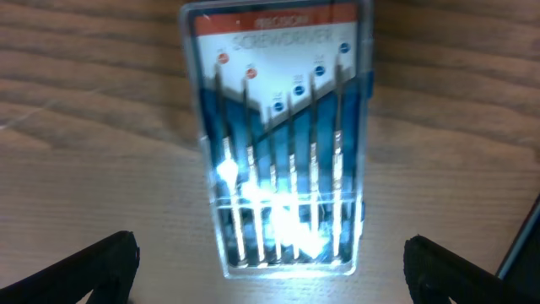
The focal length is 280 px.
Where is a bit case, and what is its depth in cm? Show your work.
Location: (278, 53)
Opposite edges: (200, 139), (364, 137)
Apparent size = sqrt((364 - 200)^2 + (139 - 137)^2) = 164 px
Real size: about 7.3 cm
Distance from the camera = focal length * real size / apparent size = 280 * 7.3 / 164 = 12.5 cm
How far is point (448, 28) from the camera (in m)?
0.113
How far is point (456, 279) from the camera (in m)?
0.069
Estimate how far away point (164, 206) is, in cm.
14.9
